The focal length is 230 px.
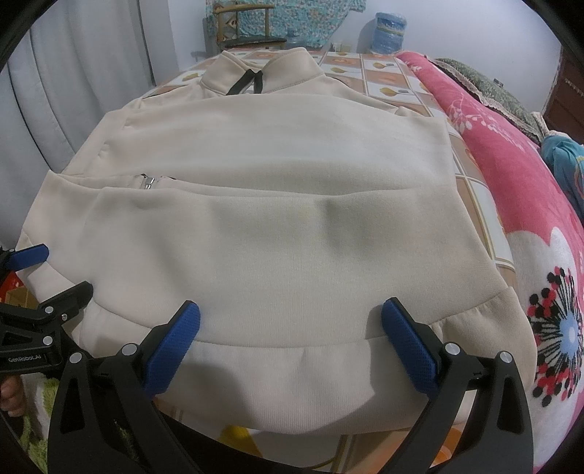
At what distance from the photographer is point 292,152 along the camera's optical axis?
0.534ft

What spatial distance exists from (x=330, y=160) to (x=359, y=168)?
0.066ft

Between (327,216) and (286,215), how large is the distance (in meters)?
0.023

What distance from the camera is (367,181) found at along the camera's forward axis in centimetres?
13.4

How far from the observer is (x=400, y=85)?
33.3 centimetres

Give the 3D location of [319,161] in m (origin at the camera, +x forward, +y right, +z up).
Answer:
(0.142, 0.020, 0.053)

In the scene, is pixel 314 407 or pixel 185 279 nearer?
pixel 314 407

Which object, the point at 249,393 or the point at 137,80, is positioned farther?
the point at 137,80

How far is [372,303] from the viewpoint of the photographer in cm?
10.9

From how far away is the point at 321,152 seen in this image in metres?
0.159

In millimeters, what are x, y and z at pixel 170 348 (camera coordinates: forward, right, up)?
(74, -48, -43)

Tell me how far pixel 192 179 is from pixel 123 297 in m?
0.093

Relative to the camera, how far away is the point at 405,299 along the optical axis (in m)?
0.107

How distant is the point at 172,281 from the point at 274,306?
6.2 cm

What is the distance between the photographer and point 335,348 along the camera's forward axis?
100 mm

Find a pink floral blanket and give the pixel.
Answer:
[511, 153]

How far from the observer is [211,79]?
0.801ft

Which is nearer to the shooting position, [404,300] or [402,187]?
[404,300]
